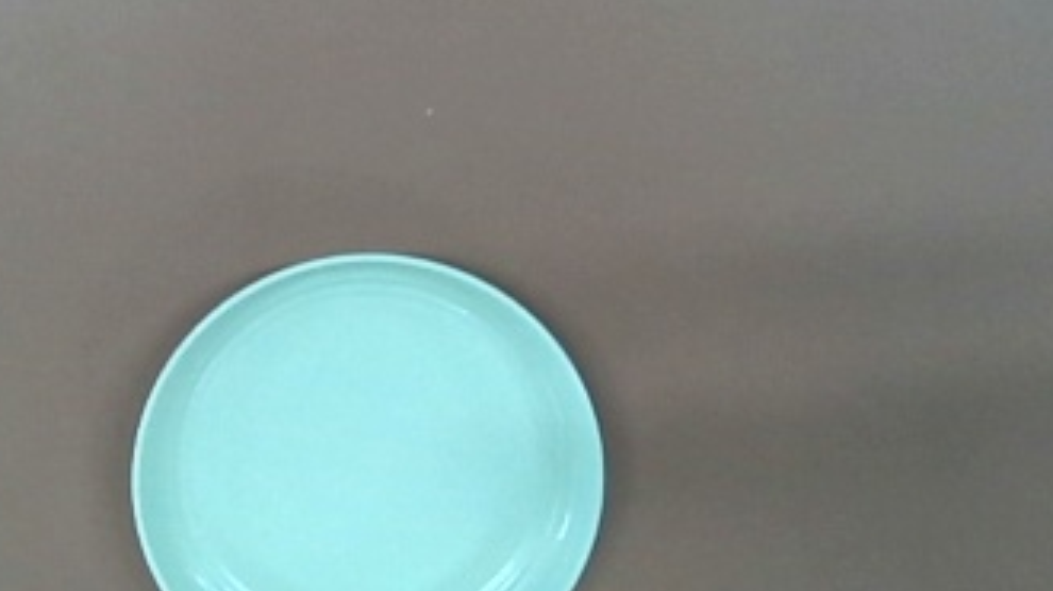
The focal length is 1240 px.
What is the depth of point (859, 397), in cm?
53.8
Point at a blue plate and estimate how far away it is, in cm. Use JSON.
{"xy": [371, 442], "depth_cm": 53.7}
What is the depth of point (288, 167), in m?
0.520
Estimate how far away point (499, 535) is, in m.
0.544
